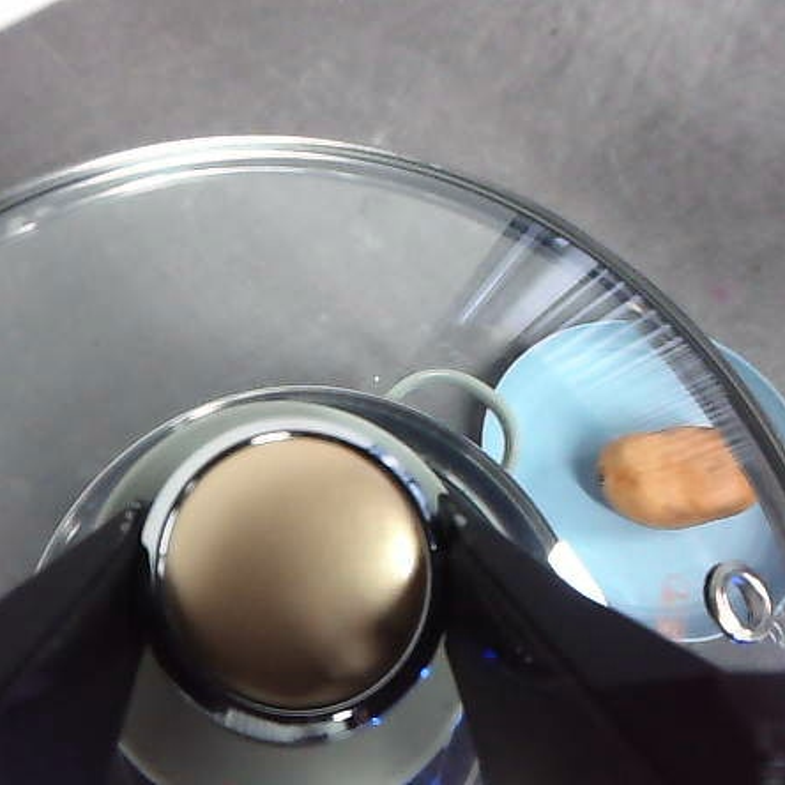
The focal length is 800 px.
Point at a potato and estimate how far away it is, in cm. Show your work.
Position in the image: (674, 476)
Edges: (665, 430), (686, 525)
Span in the image = sqrt((686 - 665)^2 + (525 - 430)^2) = 97 px
Physical span: about 5.5 cm
Depth = focal length * physical span / span in the image = 800 * 5.5 / 97 = 45.4 cm
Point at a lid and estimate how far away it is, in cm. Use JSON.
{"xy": [140, 285], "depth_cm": 60.8}
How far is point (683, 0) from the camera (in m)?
0.69
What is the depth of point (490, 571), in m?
0.10
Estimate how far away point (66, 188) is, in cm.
17.6
